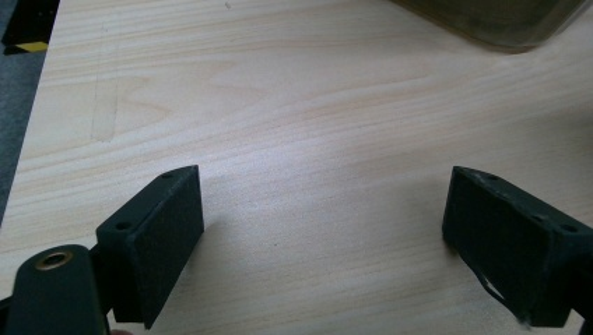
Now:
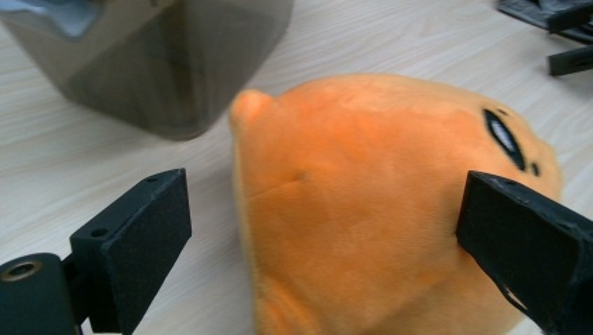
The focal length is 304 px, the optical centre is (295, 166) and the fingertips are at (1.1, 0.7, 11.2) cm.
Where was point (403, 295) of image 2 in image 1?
out of view
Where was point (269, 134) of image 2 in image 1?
out of view
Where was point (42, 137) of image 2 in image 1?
[310, 12]
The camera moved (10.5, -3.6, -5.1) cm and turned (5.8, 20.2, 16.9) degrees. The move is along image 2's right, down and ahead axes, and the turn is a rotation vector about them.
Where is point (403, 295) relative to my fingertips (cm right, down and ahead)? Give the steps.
Same point in image 1: out of view, so can't triangulate
Depth ~ 10.2 cm
Right of the camera = (x - centre x) * depth / focal length = (403 - 295) * 10.2 / 304 = 3.6 cm
Down from the camera = (y - centre y) * depth / focal length = (295 - 166) * 10.2 / 304 = 4.3 cm
Offset = (right, down, depth) - fingertips = (3.6, 4.3, 10.2) - (1.1, 0.7, 11.2) = (2.5, 3.6, -1.0) cm
Between the fingers? no
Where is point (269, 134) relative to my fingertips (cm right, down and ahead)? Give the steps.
Same point in image 1: out of view, so can't triangulate
Depth ~ 13.2 cm
Right of the camera = (x - centre x) * depth / focal length = (269 - 295) * 13.2 / 304 = -1.1 cm
Down from the camera = (y - centre y) * depth / focal length = (134 - 166) * 13.2 / 304 = -1.4 cm
Offset = (right, down, depth) - fingertips = (-1.1, -1.4, 13.2) - (1.1, 0.7, 11.2) = (-2.2, -2.1, 2.0) cm
Between the fingers? no
